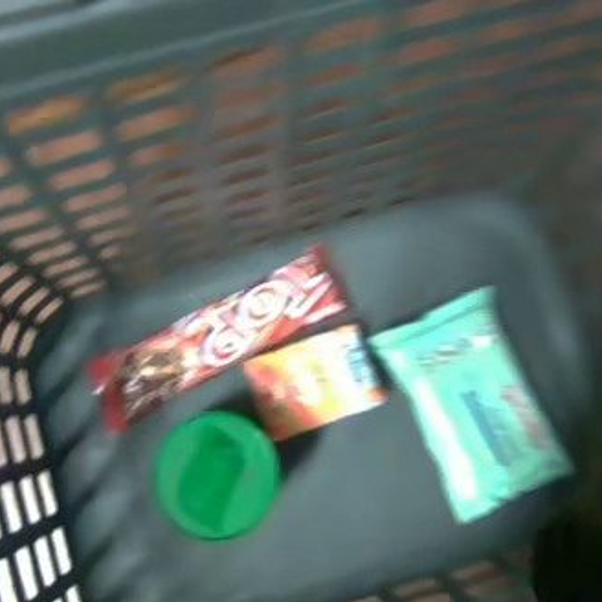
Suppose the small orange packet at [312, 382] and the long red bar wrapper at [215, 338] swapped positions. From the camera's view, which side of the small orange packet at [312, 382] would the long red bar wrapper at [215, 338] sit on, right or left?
right
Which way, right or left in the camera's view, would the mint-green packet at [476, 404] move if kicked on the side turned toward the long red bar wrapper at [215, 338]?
right
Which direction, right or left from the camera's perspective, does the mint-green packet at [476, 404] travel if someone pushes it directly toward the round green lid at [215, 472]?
left
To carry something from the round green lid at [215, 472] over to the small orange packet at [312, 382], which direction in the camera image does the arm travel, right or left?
right
